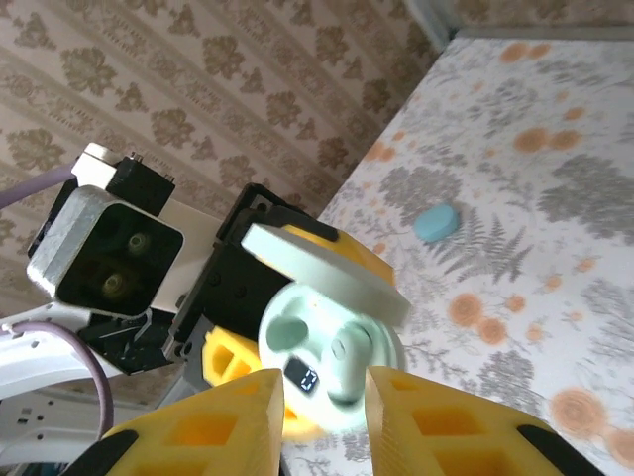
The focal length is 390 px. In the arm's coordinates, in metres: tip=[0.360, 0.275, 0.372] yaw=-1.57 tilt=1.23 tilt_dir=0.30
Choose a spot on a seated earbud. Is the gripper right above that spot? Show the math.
Seated earbud: at (338, 348)
Spot straight below the gripper: below the image
Gap right in the image ≈ -0.009 m
Gap up in the image ≈ 0.017 m
Image right, in the arm's axes = (cos(yaw), sin(yaw)) = (cos(-1.57), sin(-1.57)) = (0.001, -1.000)
Image up, in the arm's axes = (-sin(yaw), cos(yaw)) = (1.000, 0.001)
Move = gap right × image right + gap up × image up = -0.009 × (0.001, -1.000) + 0.017 × (1.000, 0.001) = (0.017, 0.009) m
Goal = tip + move = (0.360, 0.275) + (0.017, 0.009) = (0.377, 0.284) m
Distance to move = √(0.017² + 0.009²) = 0.019 m
Lined up (within 0.02 m)? 0.019 < 0.02, so yes
